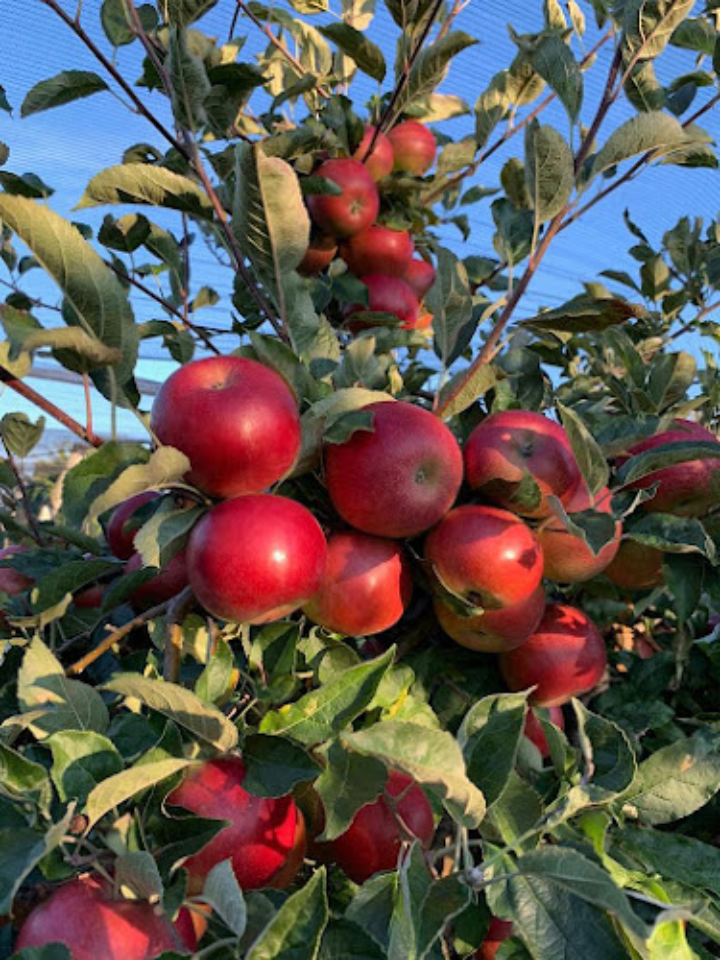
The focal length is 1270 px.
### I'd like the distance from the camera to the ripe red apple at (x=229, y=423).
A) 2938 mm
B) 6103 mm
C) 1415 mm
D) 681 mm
D

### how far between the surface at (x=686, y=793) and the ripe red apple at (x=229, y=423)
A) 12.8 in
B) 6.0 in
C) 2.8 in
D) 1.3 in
A

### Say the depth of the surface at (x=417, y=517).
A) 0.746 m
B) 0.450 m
A

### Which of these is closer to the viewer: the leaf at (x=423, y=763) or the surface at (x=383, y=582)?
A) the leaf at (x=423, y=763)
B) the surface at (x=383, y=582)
A

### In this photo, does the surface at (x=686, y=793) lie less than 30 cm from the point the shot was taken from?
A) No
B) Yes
A

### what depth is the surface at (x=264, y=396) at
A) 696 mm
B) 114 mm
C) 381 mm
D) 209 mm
A

